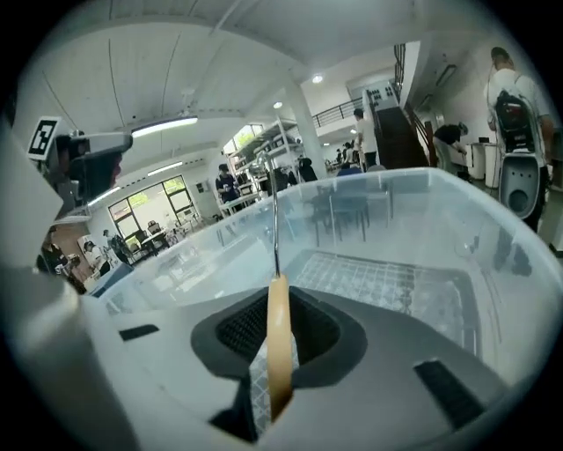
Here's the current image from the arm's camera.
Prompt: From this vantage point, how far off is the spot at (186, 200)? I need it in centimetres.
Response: 523.3 cm

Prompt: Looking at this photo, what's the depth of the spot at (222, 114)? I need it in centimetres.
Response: 233.3 cm

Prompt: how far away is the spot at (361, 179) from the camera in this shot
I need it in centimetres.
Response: 32.3 cm

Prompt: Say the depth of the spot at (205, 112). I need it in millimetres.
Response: 2085 mm

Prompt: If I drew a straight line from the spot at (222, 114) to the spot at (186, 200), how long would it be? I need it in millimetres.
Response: 4381 mm

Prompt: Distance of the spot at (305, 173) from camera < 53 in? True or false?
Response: false

